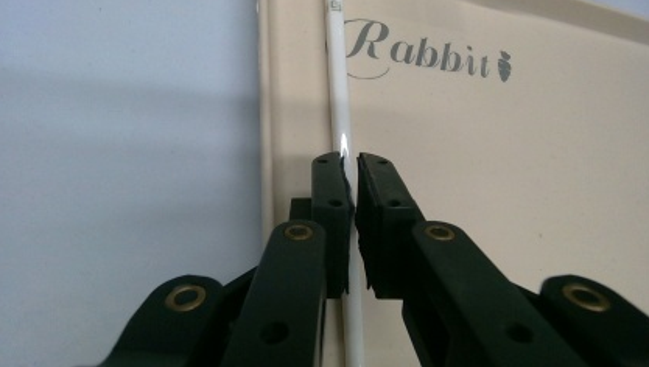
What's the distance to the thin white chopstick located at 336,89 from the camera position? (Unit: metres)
0.126

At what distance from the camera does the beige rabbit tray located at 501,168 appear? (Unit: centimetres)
14.7

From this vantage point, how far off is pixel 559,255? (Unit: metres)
0.144

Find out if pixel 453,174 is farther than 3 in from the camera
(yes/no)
Yes

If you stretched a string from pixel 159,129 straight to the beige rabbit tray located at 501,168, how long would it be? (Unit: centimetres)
13.6

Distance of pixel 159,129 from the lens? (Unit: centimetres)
10.6

